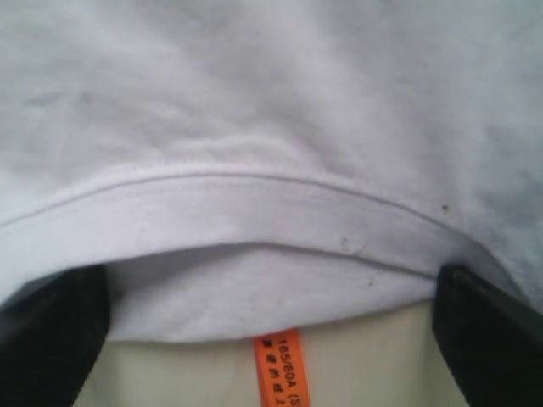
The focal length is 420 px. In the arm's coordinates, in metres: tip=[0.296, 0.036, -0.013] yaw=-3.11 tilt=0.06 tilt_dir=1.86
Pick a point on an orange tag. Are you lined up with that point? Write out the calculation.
Orange tag: pixel (282, 373)
Going straight down, the gripper lands at: (275, 296)
Gap right in the image: about 0.002 m
Gap up in the image: about -0.019 m
Image right, in the arm's axes = (cos(yaw), sin(yaw)) = (cos(-3.11), sin(-3.11)) = (-1.000, -0.032)
Image up, in the arm's axes = (-sin(yaw), cos(yaw)) = (0.032, -1.000)
Move = gap right * image right + gap up * image up = 0.002 * (-1.000, -0.032) + (-0.019) * (0.032, -1.000) = (-0.003, 0.019) m
Goal = tip + move = (0.296, 0.036) + (-0.003, 0.019) = (0.293, 0.055) m
Length of the move = sqrt((-0.003)^2 + 0.019^2) = 0.019 m
Lined up (within 0.02 m)? 0.019 < 0.02, so yes
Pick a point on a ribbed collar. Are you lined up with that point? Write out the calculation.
Ribbed collar: pixel (255, 213)
Going straight down, the gripper lands at: (275, 296)
Gap right in the image: about -0.005 m
Gap up in the image: about 0.031 m
Image right, in the arm's axes = (cos(yaw), sin(yaw)) = (cos(-3.11), sin(-3.11)) = (-1.000, -0.032)
Image up, in the arm's axes = (-sin(yaw), cos(yaw)) = (0.032, -1.000)
Move = gap right * image right + gap up * image up = -0.005 * (-1.000, -0.032) + 0.031 * (0.032, -1.000) = (0.006, -0.031) m
Goal = tip + move = (0.296, 0.036) + (0.006, -0.031) = (0.302, 0.005) m
Length of the move = sqrt(0.006^2 + (-0.031)^2) = 0.032 m
Lined up (within 0.02 m)? 0.032 >= 0.02, so no
